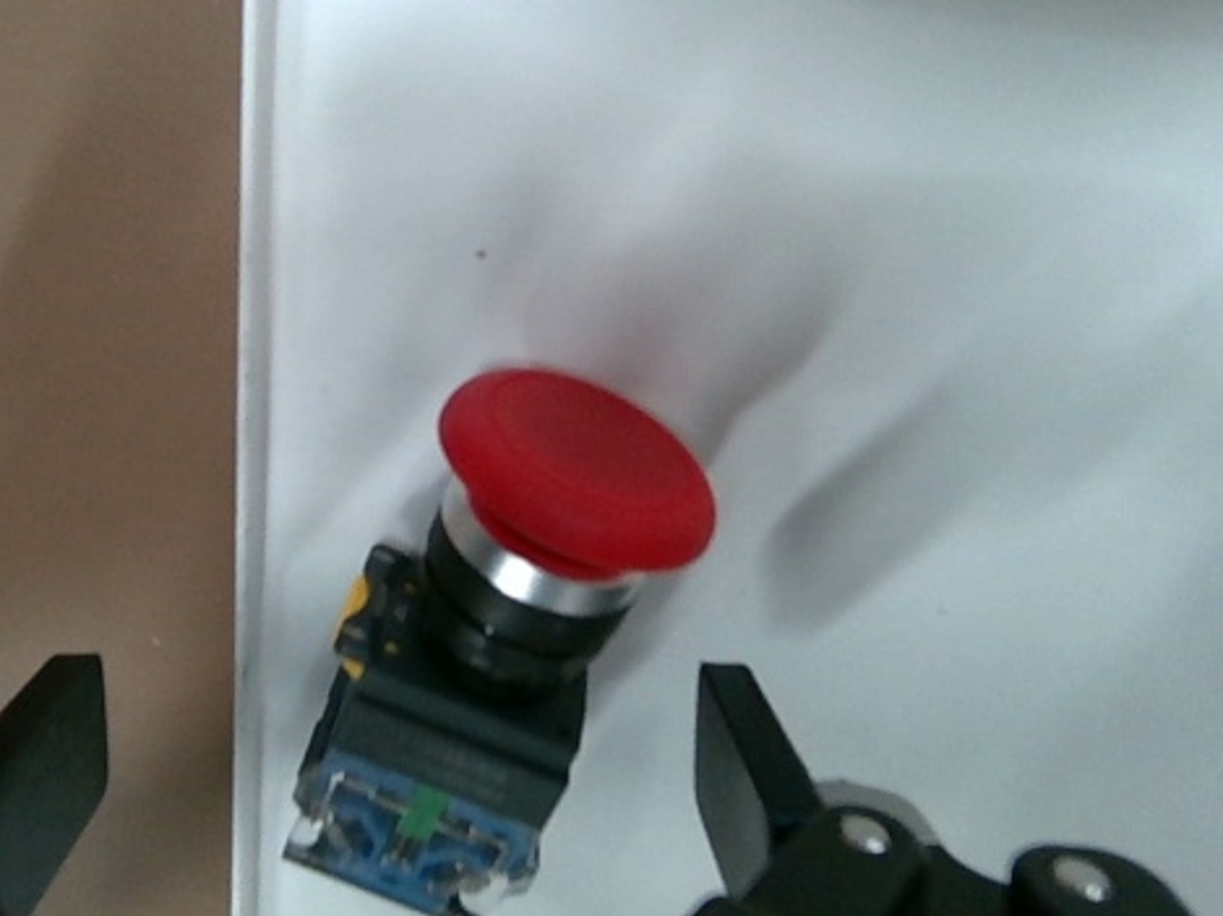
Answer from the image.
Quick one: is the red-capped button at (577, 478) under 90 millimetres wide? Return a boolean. True
